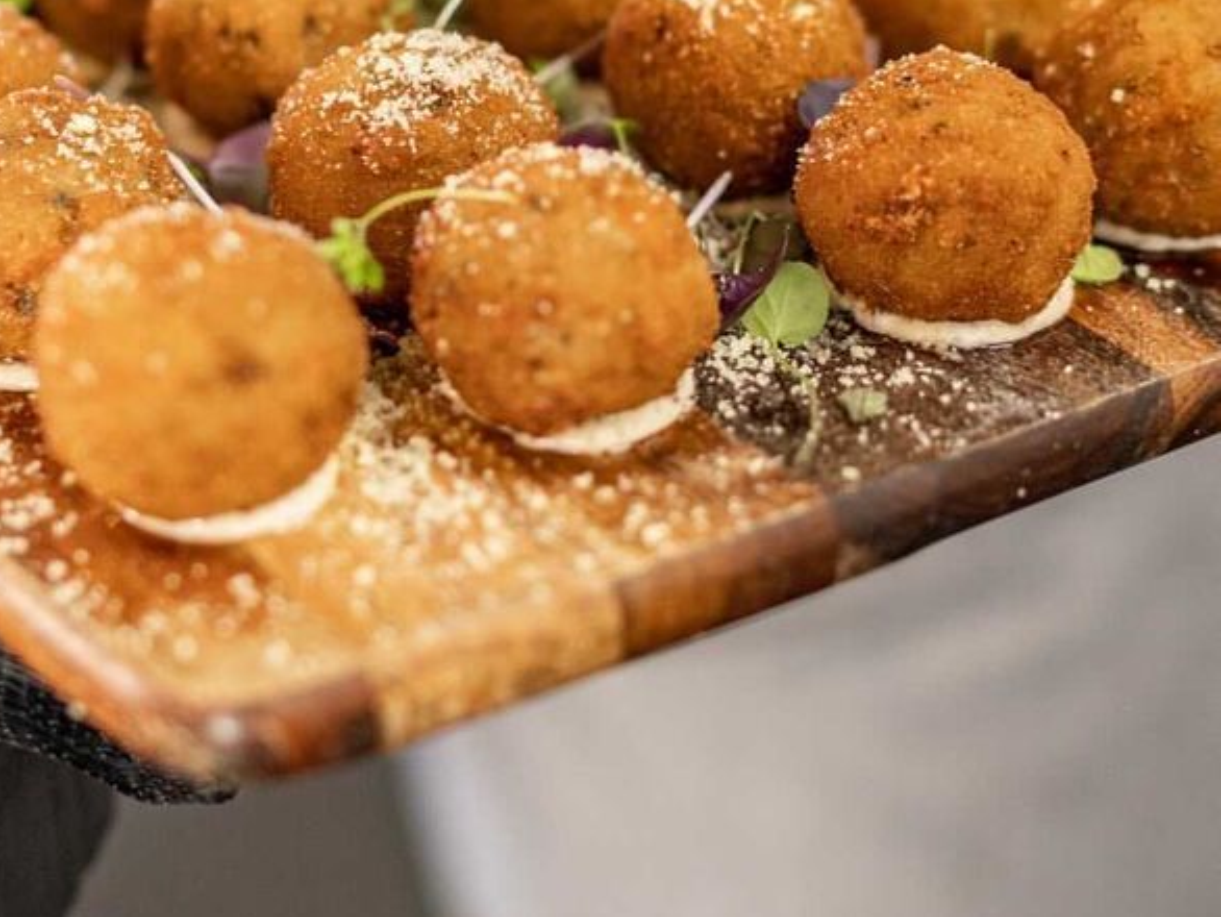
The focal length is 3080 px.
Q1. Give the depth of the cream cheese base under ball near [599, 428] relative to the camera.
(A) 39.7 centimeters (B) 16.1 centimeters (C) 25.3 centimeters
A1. (A)

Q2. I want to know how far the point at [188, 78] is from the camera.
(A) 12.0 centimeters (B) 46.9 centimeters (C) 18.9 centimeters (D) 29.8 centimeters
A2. (B)

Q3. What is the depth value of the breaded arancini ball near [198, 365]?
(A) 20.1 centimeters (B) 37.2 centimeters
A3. (B)

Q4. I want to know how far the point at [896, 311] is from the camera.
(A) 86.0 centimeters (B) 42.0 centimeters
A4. (B)

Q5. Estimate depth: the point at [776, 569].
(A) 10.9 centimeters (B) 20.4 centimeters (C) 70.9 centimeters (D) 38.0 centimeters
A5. (D)

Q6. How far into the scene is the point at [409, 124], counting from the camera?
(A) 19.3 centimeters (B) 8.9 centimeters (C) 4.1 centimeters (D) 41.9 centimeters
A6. (D)

